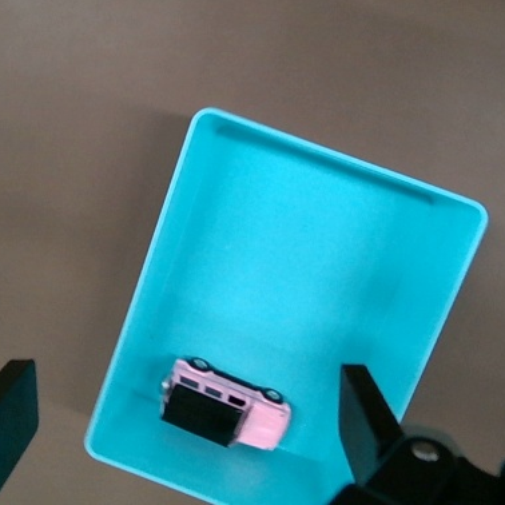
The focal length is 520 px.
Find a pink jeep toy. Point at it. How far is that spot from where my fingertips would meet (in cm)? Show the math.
Where the fingertips would meet: at (192, 374), depth ≈ 16.4 cm
Pink jeep toy: at (210, 404), depth ≈ 48.1 cm
Forward = object depth - fingertip depth = 48.1 - 16.4 = 31.7 cm
Right of the fingertips ≈ -0.4 cm
Down from the fingertips ≈ 14.4 cm
Straight-line distance = √(forward² + right² + down²) = √(31.7² + (-0.4)² + 14.4²) = 34.8 cm
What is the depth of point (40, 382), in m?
0.550
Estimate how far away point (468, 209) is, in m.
0.404
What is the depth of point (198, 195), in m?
0.504
